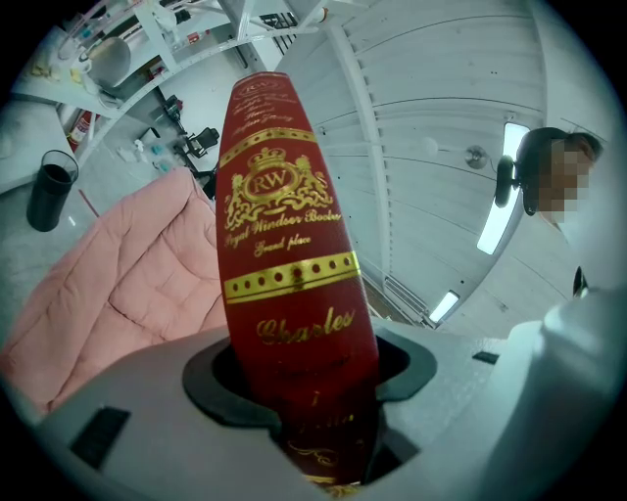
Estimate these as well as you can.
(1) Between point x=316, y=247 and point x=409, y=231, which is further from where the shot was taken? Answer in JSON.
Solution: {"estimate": "point x=409, y=231"}
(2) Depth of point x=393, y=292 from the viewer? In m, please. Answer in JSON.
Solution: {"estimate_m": 3.6}
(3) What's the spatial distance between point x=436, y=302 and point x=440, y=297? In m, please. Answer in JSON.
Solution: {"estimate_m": 0.3}
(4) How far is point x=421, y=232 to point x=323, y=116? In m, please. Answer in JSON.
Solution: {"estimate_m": 2.8}
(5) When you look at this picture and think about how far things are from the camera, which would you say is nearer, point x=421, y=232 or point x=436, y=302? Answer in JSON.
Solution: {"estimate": "point x=421, y=232"}
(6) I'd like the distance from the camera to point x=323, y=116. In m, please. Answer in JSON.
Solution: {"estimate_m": 2.3}
